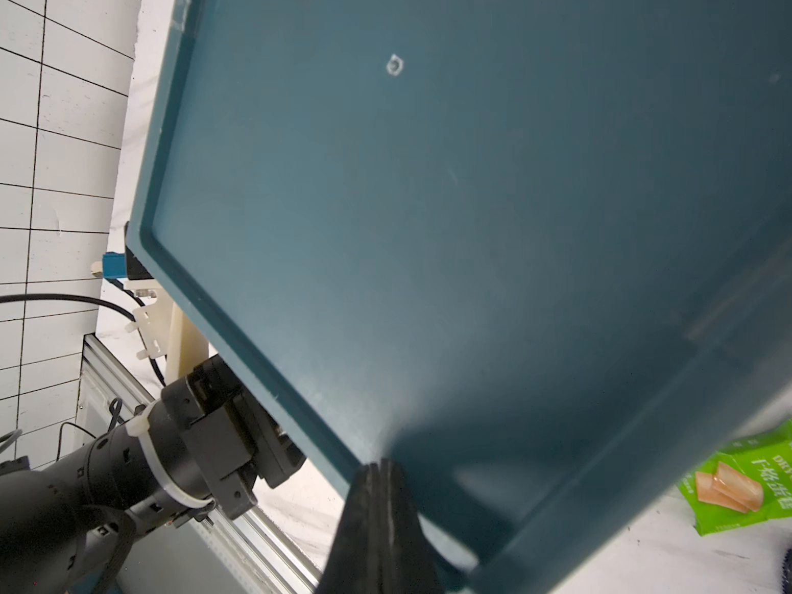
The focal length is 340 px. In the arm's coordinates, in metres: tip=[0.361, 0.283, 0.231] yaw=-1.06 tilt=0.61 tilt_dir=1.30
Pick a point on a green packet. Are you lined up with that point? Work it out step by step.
Green packet: at (761, 476)
Spot straight below the gripper: (385, 479)
Error right in the picture ≈ 0.157 m
Error up in the picture ≈ -0.061 m
Picture right, in the arm's axes = (cos(yaw), sin(yaw)) = (cos(-1.06), sin(-1.06)) = (0.489, -0.872)
Picture up, in the arm's axes = (-sin(yaw), cos(yaw)) = (0.872, 0.489)
Move = error right × picture right + error up × picture up = 0.157 × (0.489, -0.872) + (-0.061) × (0.872, 0.489) = (0.024, -0.167) m
New position = tip + move = (0.361, 0.283) + (0.024, -0.167) = (0.385, 0.116) m
Distance to move = √(0.024² + (-0.167)²) = 0.169 m
Lined up (within 0.02 m)? 0.169 ≥ 0.02, so no
